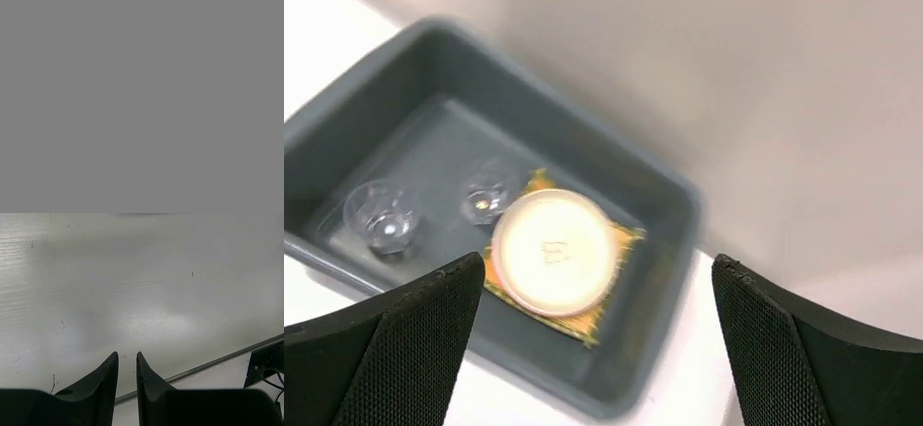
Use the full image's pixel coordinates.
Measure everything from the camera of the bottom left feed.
Q1. Where along the depth axis is the metal strip at 207,364, counting from the camera?
A1. Looking through the camera, the metal strip at 207,364 is about 17.5 inches away.

Q2. The metal strip at 207,364 is on the left or the right of the end effector?
A2. The lateral correction needed for the metal strip at 207,364 is to the right.

